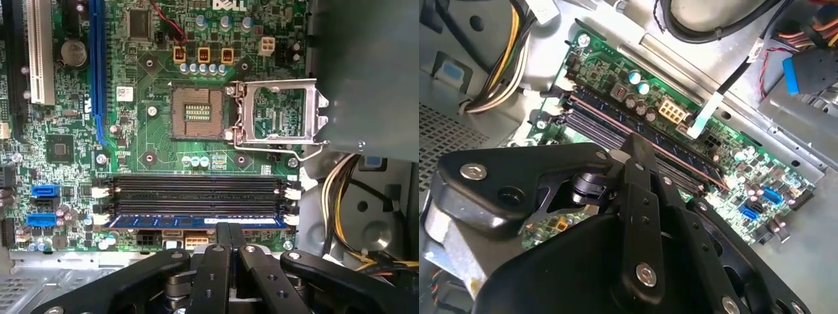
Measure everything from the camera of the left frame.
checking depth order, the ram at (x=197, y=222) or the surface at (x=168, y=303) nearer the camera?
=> surface at (x=168, y=303)
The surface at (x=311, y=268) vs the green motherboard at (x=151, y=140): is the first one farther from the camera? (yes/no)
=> no
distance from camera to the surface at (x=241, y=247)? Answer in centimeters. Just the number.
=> 12.1
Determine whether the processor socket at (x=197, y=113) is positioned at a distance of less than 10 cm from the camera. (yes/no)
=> no
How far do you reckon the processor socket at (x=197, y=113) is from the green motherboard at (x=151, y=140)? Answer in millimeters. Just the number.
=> 43
